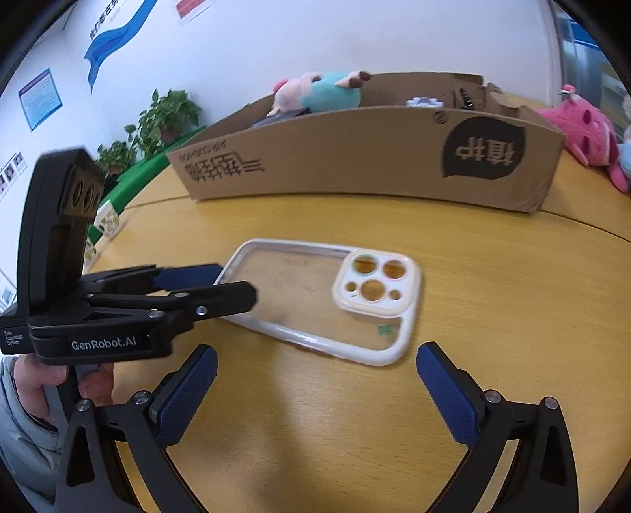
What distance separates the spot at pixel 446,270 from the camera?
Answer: 5.8 inches
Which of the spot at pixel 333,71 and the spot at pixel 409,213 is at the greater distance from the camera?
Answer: the spot at pixel 333,71
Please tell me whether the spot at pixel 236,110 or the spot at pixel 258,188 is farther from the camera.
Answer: the spot at pixel 236,110
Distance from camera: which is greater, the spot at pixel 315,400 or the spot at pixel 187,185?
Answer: the spot at pixel 187,185
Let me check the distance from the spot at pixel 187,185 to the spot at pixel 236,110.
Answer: 39.3 inches
